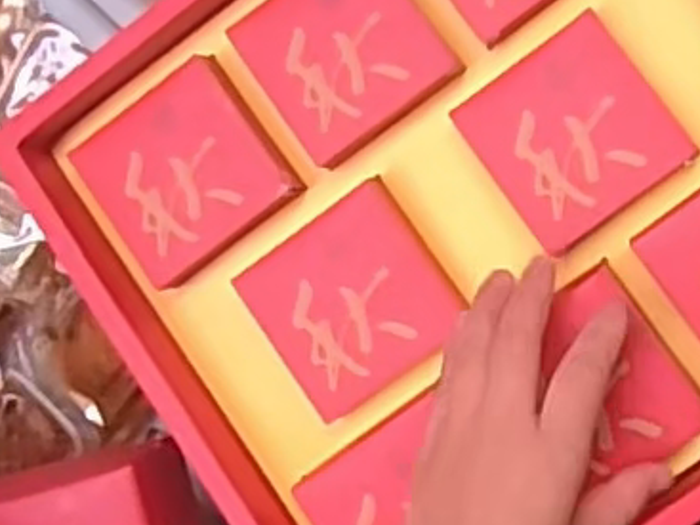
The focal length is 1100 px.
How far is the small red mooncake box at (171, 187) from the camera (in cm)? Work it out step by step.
Edge pixels: (113, 229), (255, 121)
Actual size ≈ 8.9 cm
Apparent size = √((255 − 113)² + (229 − 121)²) = 178 px
Depth = focal length × actual size / apparent size = 1100 × 8.9 / 178 = 55.0 cm
